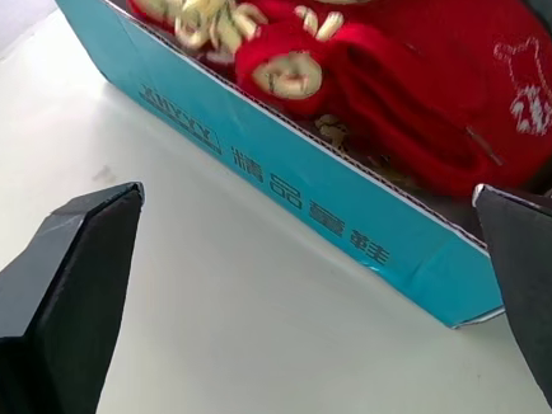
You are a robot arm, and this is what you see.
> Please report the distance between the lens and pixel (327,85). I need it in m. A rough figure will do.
0.18 meters.
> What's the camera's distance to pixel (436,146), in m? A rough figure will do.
0.18 meters.
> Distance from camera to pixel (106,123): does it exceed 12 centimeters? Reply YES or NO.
YES.
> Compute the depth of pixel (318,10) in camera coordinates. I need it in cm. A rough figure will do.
19 centimeters.
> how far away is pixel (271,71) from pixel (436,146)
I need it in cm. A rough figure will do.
7 centimeters.
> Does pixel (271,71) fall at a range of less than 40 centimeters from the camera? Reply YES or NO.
YES.
